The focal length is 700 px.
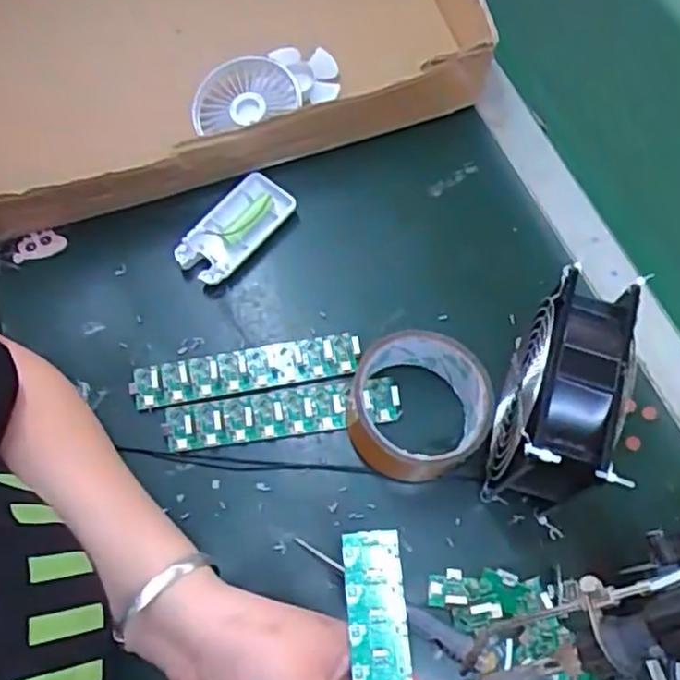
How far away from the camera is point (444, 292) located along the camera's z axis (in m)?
0.509

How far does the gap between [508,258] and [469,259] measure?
0.028 meters

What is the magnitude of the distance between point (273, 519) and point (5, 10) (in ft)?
1.546

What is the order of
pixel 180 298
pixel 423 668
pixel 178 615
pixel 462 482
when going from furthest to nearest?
pixel 180 298 > pixel 462 482 > pixel 423 668 > pixel 178 615

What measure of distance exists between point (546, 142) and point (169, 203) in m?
0.303

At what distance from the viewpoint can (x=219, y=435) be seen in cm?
47.2

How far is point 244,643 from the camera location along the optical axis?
0.343 meters

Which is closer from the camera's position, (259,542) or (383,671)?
(383,671)

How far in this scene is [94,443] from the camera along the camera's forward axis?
1.395 feet

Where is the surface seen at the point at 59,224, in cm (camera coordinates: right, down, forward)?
(-20.8, -8.5, 52.3)

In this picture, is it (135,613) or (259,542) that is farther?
(259,542)

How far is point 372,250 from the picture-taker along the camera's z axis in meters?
0.531

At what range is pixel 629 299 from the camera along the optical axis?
399 millimetres

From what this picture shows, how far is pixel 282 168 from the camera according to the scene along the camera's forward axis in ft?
1.800

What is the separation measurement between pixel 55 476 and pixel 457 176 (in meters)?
0.361

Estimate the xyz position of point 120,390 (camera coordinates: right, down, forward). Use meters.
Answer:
(-0.152, 0.035, 0.488)

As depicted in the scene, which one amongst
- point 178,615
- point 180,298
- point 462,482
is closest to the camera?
point 178,615

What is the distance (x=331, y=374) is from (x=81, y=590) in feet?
0.709

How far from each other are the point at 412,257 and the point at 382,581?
24.3cm

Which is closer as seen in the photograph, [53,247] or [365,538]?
[365,538]

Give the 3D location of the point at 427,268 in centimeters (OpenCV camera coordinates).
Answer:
(6.4, -5.3, 51.9)

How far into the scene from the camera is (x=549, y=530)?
17.82 inches

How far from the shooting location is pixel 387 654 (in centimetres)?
36.8
